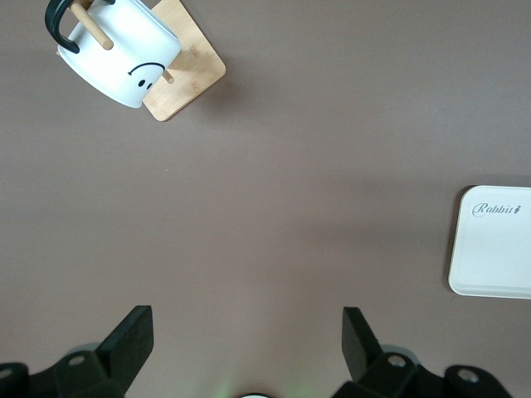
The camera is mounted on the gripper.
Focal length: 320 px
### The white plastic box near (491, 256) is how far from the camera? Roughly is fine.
approx. 62 centimetres

